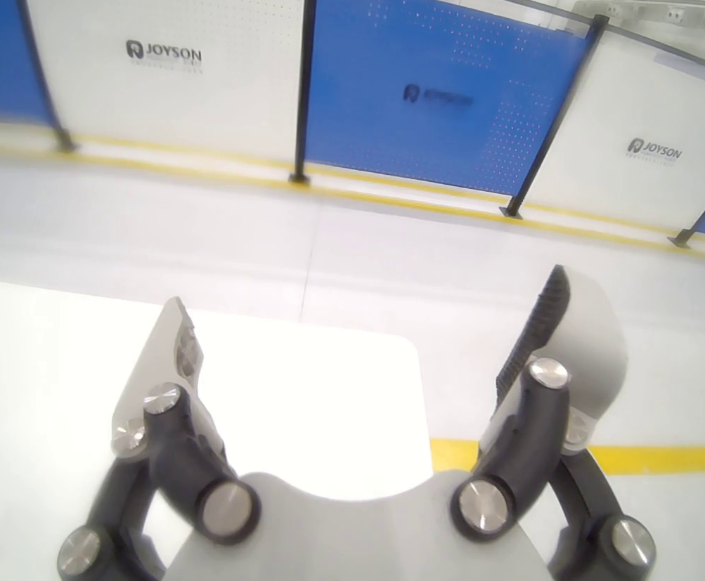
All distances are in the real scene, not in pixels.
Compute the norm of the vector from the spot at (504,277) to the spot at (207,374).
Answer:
160 cm
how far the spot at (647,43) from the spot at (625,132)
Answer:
49 cm
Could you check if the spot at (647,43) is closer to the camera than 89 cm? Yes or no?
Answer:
no
